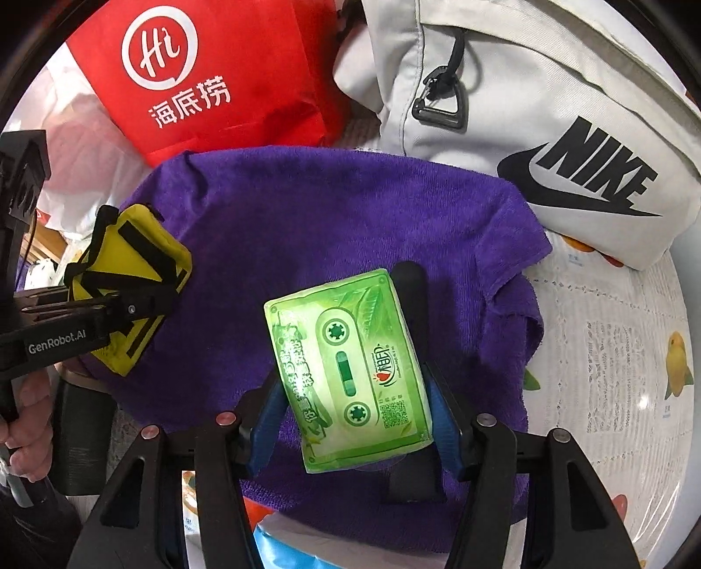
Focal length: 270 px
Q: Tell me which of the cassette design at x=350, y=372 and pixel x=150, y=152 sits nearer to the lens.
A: The cassette design at x=350, y=372.
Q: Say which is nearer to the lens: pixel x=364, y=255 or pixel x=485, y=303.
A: Pixel x=485, y=303.
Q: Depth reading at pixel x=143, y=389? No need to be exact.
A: Approximately 14 centimetres.
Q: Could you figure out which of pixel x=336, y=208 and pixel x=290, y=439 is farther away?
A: Pixel x=336, y=208.
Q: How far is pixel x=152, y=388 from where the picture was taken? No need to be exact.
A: Approximately 14 centimetres.
